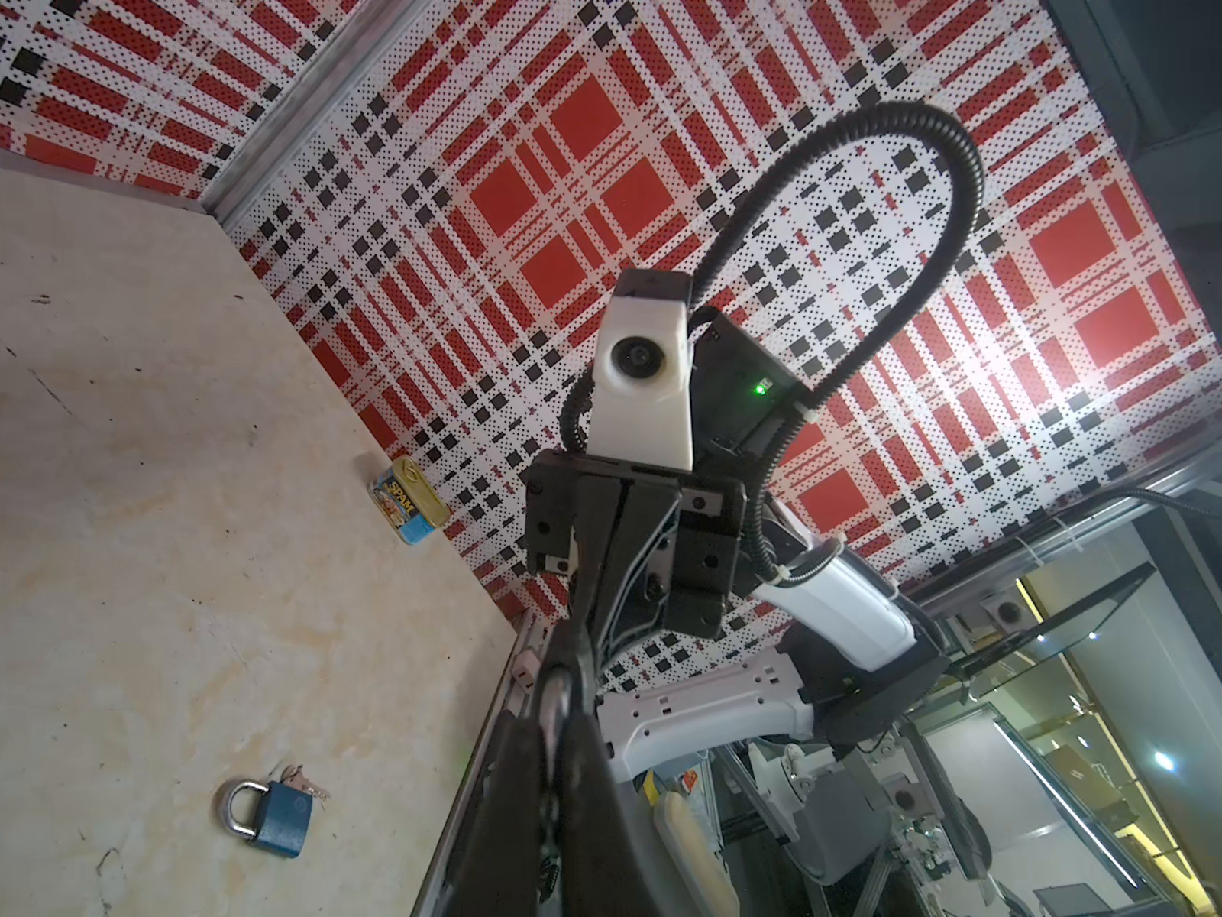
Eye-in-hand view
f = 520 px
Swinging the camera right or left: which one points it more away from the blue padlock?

right

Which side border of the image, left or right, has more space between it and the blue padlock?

right

